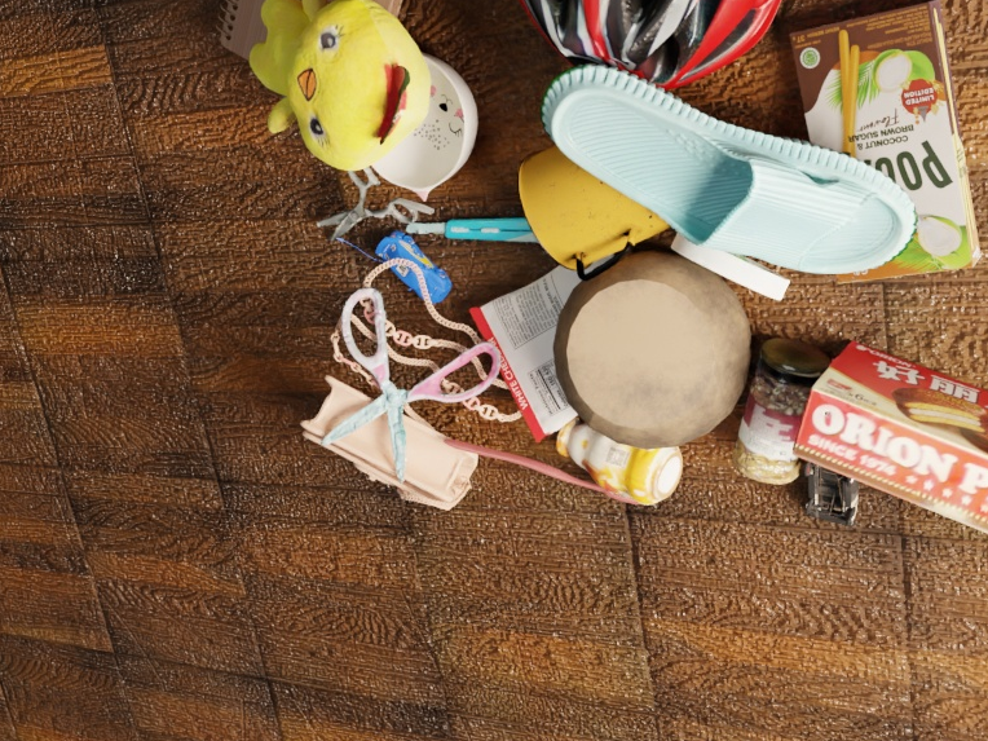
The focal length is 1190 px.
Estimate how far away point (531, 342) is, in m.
0.993
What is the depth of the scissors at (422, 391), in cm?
102.4
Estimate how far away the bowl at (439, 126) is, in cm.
100.1
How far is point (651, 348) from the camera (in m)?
0.906
